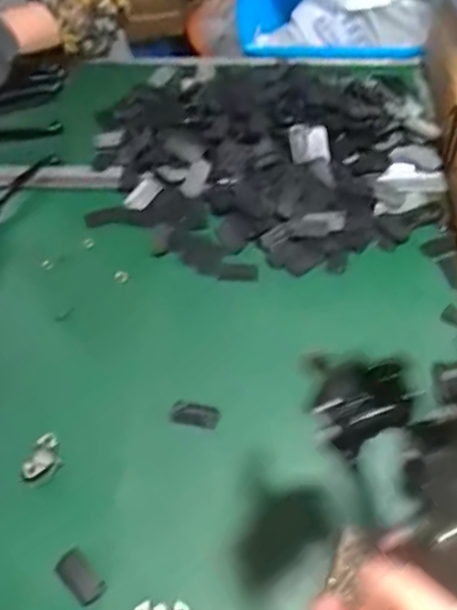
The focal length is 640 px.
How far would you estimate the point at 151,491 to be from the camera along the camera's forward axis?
1.988 ft

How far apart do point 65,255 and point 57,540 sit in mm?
359

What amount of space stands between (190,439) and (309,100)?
47.5 centimetres

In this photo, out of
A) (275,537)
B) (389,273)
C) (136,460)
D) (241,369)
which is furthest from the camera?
(389,273)

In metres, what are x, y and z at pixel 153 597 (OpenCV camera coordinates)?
(-0.064, 0.250, 0.542)

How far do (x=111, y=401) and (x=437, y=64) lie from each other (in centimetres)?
73.3

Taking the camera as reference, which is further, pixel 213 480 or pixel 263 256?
pixel 263 256

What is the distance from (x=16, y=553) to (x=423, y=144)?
27.67 inches

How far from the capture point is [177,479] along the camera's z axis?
61.3 cm

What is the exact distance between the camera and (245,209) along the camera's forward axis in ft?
2.675

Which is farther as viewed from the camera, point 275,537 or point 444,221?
point 444,221

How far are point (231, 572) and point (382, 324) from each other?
0.325 metres

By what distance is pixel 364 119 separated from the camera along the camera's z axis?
0.854m

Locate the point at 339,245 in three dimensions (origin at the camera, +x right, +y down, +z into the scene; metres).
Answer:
(0.135, -0.072, 0.778)

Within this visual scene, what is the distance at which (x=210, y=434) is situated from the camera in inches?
25.22

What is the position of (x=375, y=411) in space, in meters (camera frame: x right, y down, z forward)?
(0.096, 0.069, 0.412)

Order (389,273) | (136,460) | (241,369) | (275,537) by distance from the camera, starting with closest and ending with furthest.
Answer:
(275,537)
(136,460)
(241,369)
(389,273)

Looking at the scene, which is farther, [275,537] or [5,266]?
[5,266]

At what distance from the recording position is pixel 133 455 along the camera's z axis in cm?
63.1

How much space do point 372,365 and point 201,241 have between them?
16.17 inches

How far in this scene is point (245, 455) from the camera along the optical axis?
2.053ft

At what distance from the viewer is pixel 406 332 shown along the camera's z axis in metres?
0.724

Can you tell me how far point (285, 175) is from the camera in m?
0.841
